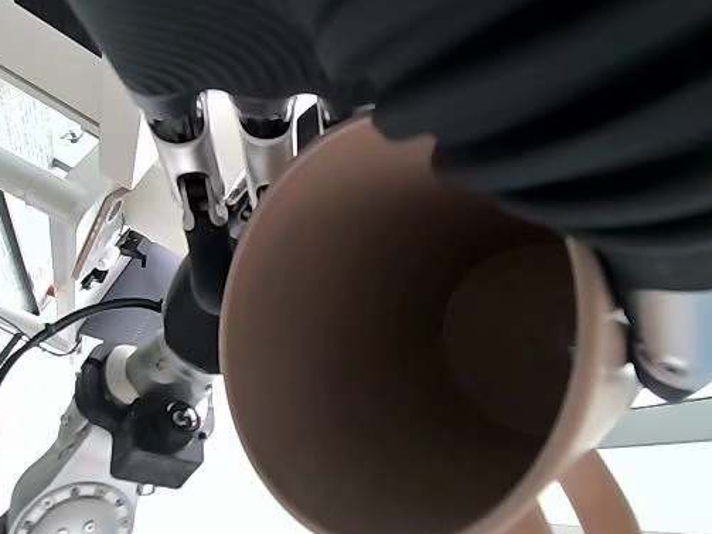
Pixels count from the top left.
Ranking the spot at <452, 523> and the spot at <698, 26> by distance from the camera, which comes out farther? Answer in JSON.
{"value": "spot at <452, 523>"}
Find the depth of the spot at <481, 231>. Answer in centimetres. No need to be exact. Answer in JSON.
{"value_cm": 13}
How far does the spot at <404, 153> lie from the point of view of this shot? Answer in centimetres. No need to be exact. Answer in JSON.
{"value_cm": 9}
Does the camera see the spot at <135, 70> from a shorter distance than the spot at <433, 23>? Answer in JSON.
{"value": false}
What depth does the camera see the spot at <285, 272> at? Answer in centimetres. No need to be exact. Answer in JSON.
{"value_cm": 11}
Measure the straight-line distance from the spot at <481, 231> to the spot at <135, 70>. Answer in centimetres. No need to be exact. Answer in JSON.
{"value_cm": 9}
